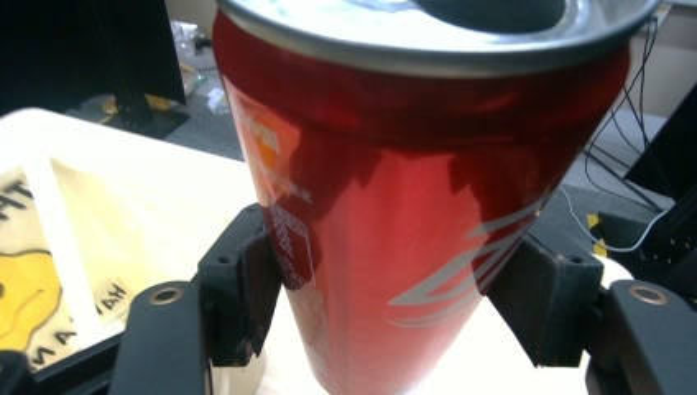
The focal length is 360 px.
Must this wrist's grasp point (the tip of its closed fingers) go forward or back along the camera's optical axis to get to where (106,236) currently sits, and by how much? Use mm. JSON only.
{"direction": "forward", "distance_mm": 136}

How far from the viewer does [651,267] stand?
1.132 m

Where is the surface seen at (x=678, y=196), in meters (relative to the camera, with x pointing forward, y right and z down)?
(1.177, 1.100, -0.007)

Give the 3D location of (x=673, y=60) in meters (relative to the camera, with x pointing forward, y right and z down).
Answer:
(1.343, 1.233, -0.525)

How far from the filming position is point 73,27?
1.255 m

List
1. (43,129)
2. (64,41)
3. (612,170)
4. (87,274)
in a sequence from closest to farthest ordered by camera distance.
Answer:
(87,274) < (43,129) < (64,41) < (612,170)

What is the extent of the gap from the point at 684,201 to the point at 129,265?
1454 mm

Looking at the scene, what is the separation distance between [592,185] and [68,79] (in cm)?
209.5

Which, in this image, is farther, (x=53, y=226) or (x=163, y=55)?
(x=163, y=55)

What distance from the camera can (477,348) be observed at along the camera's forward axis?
0.293m

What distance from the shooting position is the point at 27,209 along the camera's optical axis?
213 millimetres

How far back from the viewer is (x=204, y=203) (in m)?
0.192

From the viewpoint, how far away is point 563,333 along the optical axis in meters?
0.073

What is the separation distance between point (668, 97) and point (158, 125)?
82.42 inches

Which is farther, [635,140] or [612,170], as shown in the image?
[635,140]

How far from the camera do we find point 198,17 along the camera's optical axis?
1.601 m

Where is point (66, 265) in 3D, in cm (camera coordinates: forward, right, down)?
(24.3, -19.3, 4.6)

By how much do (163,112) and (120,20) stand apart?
42.1 centimetres

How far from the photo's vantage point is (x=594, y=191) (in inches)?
56.98

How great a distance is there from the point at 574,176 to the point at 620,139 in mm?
506

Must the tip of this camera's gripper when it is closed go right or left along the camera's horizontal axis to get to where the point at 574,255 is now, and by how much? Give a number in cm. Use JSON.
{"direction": "right", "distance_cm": 3.6}

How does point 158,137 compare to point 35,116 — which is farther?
point 158,137

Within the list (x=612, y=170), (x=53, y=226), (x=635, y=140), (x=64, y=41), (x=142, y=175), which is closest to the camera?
(x=142, y=175)

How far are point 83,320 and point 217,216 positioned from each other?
0.155 m

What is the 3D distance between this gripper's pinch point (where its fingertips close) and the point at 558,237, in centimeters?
5.1

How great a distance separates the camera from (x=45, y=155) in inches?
8.14

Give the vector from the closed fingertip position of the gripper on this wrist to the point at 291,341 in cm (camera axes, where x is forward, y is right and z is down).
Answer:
(17.5, -5.4, 10.7)
